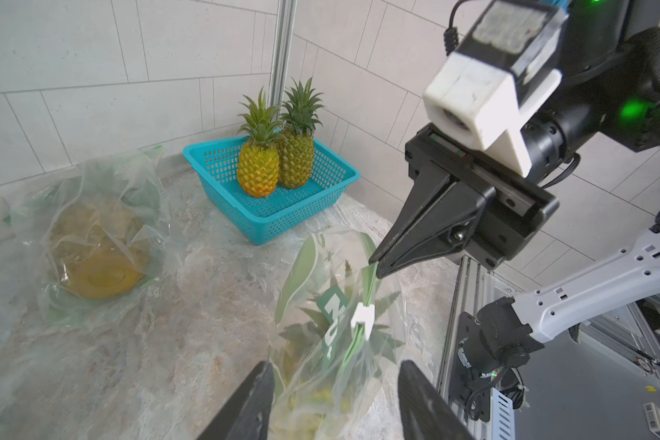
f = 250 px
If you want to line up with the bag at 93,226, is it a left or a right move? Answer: left
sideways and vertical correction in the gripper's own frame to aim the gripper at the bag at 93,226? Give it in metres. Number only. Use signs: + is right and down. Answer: [-0.308, 0.056]
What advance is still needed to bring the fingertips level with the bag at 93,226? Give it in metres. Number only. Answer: 0.221
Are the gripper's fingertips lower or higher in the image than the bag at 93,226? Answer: lower
